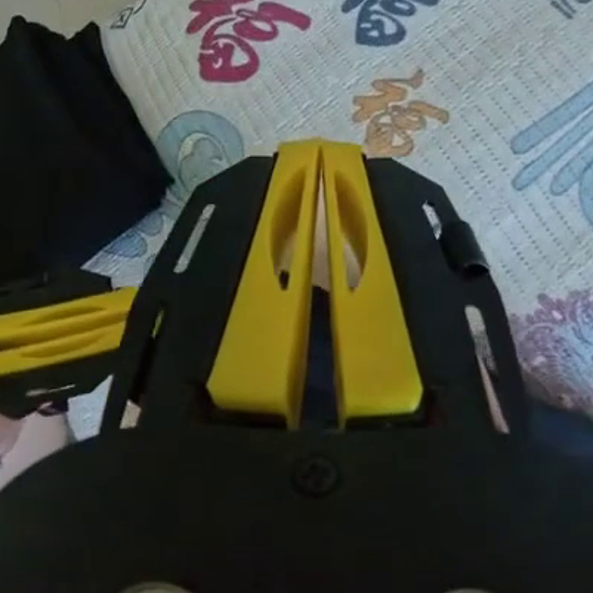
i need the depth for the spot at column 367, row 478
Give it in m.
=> The depth is 0.055 m.
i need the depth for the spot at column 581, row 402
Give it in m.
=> The depth is 0.263 m.
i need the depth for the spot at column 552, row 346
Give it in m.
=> The depth is 0.265 m.
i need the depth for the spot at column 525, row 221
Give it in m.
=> The depth is 0.263 m.
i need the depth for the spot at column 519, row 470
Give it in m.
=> The depth is 0.053 m.
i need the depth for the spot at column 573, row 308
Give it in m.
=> The depth is 0.259 m.
